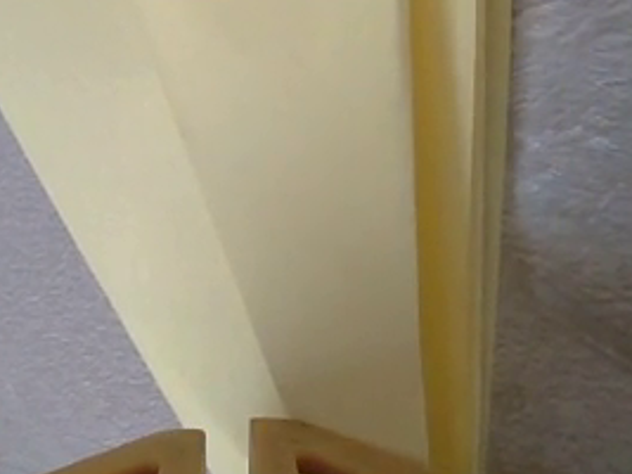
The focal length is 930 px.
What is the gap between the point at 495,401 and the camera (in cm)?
8.6

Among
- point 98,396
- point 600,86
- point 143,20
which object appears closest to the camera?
point 600,86

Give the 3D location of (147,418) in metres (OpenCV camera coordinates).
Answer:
(-0.021, 0.022, 0.118)

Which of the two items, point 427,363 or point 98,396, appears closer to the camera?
point 427,363

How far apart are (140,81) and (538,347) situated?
0.161ft

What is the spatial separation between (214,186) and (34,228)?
38mm

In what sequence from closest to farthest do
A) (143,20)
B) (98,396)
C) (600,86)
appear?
(600,86)
(143,20)
(98,396)

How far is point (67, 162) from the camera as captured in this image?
0.371 ft

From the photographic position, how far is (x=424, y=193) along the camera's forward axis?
0.266ft

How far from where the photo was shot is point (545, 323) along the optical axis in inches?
3.18

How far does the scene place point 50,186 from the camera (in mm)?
117

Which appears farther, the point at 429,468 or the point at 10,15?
the point at 10,15

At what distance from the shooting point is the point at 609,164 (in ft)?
0.241

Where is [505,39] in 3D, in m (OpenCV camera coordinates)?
(0.015, -0.016, 0.075)

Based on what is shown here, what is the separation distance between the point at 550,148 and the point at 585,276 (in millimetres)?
11

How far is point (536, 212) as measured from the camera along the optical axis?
0.078 m

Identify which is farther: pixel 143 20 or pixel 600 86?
pixel 143 20

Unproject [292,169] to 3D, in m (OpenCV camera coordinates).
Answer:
(-0.002, -0.007, 0.089)

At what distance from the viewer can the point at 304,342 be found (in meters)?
0.096

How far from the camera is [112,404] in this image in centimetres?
12.2

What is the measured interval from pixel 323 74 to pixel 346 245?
1.6cm

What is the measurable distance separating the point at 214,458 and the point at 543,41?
0.063 metres
